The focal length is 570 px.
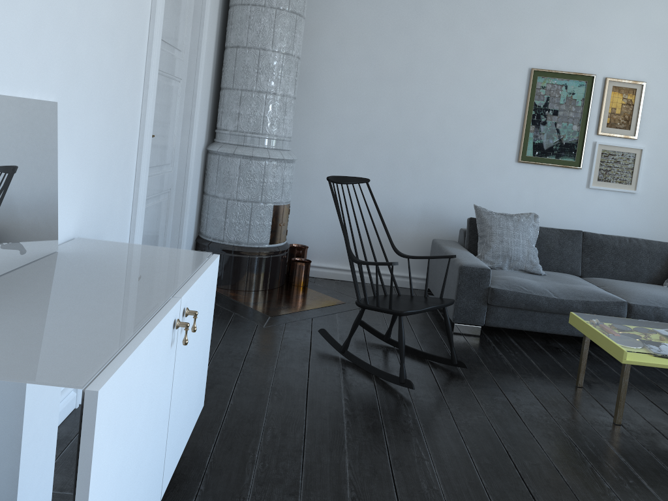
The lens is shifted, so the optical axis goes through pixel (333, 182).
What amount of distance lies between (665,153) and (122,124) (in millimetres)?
4555

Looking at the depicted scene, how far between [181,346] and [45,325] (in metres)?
7.22

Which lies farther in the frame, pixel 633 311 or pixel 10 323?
pixel 10 323

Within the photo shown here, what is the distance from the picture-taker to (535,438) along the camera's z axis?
2588 millimetres

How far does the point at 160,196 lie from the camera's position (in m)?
3.57

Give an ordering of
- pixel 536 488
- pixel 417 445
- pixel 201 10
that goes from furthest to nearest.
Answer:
pixel 201 10, pixel 417 445, pixel 536 488

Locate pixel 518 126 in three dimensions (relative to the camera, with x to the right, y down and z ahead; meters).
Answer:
(1.60, -0.48, 4.98)

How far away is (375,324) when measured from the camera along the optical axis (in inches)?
155

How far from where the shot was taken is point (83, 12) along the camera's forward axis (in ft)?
6.76

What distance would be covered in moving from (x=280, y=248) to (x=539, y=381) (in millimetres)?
2111

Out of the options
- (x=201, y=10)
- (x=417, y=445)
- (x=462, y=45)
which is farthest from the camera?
(x=462, y=45)

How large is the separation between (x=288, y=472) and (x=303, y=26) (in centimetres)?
333

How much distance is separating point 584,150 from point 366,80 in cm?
200

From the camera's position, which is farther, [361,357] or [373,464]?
[361,357]

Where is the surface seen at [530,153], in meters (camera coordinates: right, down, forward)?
(1.71, -0.25, 5.00)

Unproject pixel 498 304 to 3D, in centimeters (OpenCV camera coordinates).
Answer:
(111, 83, 389)

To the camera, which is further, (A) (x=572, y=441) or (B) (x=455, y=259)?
(B) (x=455, y=259)

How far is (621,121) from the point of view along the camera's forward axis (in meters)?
4.99

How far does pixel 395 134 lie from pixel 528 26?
1462 mm

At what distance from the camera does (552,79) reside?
495 centimetres

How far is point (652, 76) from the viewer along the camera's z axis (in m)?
4.96

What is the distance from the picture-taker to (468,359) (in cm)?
347

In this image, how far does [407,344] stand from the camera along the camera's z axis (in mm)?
3609
